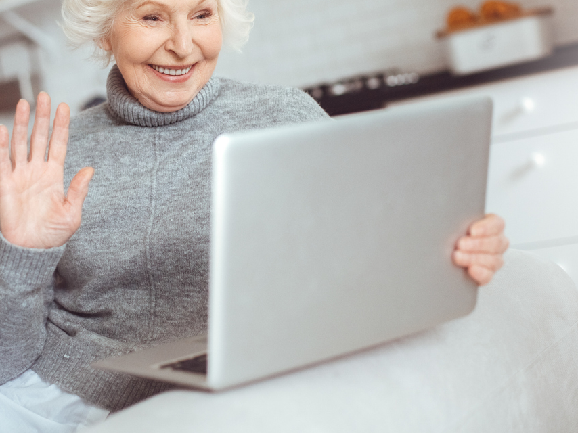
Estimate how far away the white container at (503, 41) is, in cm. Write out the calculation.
Edge pixels: (446, 58), (552, 30)
True span ≈ 33.7 cm
Apparent span = √((552 − 446)² + (58 − 30)²) = 110 px
Focal length ≈ 730 px
Depth = focal length × true span ÷ apparent span = 730 × 33.7 ÷ 110 = 223.6 cm
